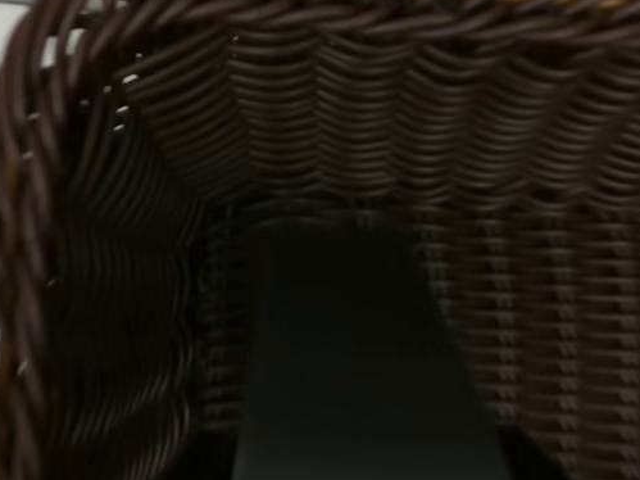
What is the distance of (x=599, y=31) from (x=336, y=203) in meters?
0.103

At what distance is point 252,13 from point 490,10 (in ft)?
0.182

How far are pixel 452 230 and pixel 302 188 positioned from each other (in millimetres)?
52

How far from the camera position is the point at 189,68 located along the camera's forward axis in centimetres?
19.9

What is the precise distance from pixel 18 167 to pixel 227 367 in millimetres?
107

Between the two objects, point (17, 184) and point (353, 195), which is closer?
point (17, 184)

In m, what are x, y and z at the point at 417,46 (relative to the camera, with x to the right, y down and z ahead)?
(0.024, -0.047, 0.192)

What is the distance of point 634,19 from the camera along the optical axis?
0.601ft

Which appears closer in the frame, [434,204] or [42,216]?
[42,216]

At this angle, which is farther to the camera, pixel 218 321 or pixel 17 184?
pixel 218 321

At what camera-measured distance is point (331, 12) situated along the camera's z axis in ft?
0.599

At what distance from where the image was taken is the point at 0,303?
170 millimetres

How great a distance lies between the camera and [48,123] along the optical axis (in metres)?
0.176

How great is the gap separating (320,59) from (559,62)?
0.061 m

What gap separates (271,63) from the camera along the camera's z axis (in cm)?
20.0

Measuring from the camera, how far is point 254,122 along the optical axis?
22.6 centimetres

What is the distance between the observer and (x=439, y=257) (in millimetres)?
259

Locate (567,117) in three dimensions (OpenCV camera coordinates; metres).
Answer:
(0.070, -0.035, 0.222)

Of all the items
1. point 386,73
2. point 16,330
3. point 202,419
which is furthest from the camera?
point 202,419

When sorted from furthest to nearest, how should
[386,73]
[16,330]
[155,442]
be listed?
[155,442]
[386,73]
[16,330]

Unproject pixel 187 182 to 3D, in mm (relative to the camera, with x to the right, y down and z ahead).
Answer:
(-40, -17, 239)

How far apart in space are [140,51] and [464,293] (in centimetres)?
13.1

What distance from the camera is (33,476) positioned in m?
0.165
